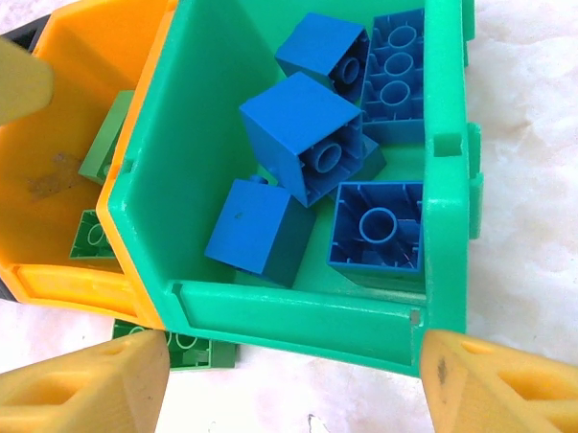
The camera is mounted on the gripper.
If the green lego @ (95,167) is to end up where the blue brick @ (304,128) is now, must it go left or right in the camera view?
Right.
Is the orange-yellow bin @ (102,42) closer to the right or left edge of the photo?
Left.
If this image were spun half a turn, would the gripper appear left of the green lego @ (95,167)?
Yes.
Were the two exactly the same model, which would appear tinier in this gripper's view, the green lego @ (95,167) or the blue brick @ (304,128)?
The green lego.
